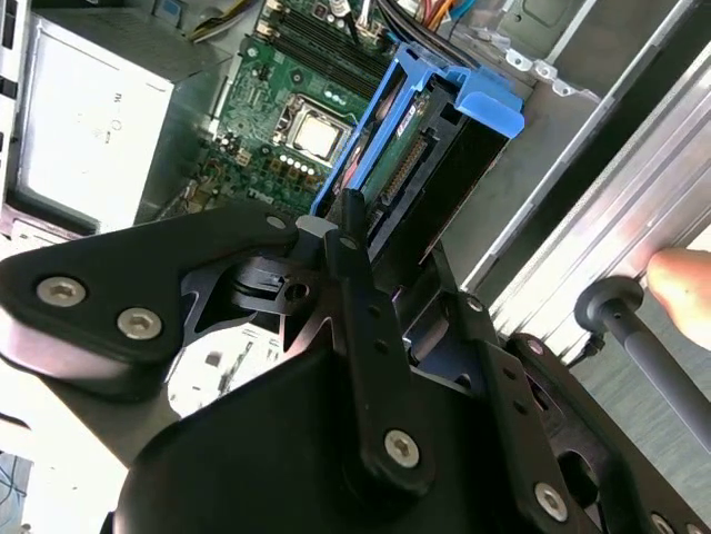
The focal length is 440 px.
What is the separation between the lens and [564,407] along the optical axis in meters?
0.10

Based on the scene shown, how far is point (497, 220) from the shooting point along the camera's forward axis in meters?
0.36

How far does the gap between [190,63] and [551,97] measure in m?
0.28

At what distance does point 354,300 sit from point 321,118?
0.34 m

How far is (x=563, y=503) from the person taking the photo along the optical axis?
0.07 metres

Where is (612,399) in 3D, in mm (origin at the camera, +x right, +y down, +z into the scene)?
(1109, 582, 1872)

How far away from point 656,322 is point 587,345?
1373 millimetres

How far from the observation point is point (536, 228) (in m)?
0.29

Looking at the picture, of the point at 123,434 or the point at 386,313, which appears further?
the point at 386,313

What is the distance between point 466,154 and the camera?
0.414 ft

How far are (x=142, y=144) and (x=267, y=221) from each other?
216mm

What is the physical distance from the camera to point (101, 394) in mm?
65

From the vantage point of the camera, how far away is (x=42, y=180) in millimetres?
294

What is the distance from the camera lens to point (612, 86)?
25.6 centimetres

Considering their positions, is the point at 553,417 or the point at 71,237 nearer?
the point at 553,417

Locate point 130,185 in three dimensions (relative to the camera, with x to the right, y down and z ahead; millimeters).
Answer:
(-151, -54, 295)

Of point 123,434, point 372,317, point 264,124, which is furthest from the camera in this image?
point 264,124

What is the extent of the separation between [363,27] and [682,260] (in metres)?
0.41

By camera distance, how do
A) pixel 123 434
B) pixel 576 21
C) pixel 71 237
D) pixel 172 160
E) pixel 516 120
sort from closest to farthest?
pixel 123 434 → pixel 516 120 → pixel 576 21 → pixel 71 237 → pixel 172 160

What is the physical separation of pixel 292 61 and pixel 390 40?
0.09m

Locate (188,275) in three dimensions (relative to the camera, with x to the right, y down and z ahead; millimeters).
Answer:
(-32, 2, 84)

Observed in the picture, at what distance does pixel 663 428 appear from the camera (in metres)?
1.98

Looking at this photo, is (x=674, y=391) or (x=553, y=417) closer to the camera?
(x=553, y=417)
